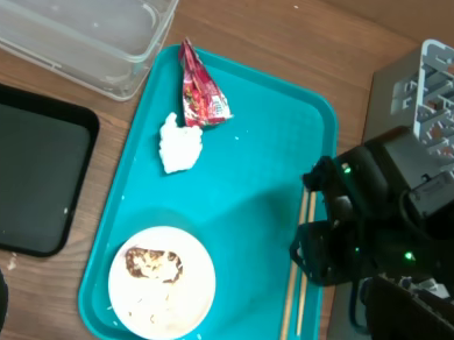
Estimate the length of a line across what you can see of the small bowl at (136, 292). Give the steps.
Actual span ≈ 12.6 cm
Edge pixels: (108, 283), (214, 283)
Apparent span = 214 − 108 = 106 px
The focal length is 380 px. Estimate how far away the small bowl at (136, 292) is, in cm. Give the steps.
Depth = focal length × actual span ÷ apparent span = 380 × 12.6 ÷ 106 = 45.2 cm
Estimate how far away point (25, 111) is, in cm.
48.5
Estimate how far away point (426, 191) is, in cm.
29.4
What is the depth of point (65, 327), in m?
0.420
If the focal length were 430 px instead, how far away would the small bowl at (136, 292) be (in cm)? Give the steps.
Depth = focal length × actual span ÷ apparent span = 430 × 12.6 ÷ 106 = 51.1 cm
